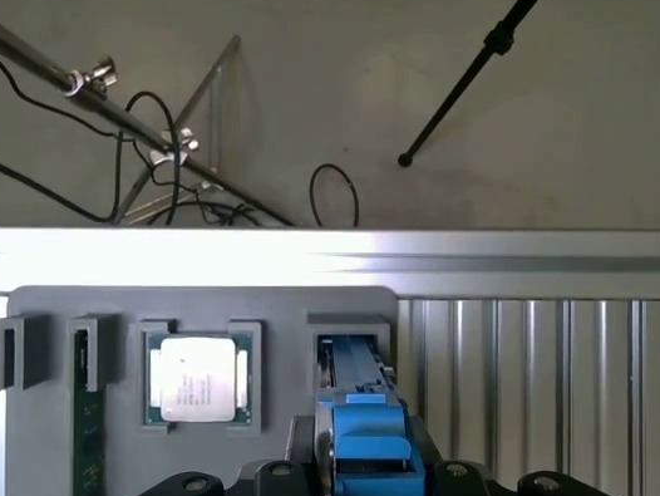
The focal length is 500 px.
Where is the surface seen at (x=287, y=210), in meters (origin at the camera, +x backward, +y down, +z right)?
(-1.089, -0.083, -0.093)

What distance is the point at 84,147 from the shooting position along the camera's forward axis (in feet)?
3.560

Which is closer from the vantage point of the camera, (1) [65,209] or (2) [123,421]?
(2) [123,421]

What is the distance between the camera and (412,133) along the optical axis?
1103mm

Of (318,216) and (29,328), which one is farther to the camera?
(318,216)

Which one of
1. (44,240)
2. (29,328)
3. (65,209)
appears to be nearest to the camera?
(29,328)

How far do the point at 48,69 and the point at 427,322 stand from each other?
1.189 feet

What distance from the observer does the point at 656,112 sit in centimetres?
111.7

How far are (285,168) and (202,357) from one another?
87.9 centimetres

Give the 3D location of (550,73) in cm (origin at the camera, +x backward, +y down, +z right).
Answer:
(-111.5, -39.4, 49.7)

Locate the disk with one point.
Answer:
[358,373]

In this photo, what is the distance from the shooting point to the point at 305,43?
43.54 inches

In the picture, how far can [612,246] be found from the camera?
10.69 inches

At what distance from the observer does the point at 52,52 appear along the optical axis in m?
1.093

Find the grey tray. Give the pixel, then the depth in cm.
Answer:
[284,318], 26.0 cm

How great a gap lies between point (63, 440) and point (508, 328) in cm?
24.6

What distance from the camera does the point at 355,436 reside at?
0.105 meters

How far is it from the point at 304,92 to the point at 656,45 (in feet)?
2.657

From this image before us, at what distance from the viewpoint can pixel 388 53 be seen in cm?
110.9
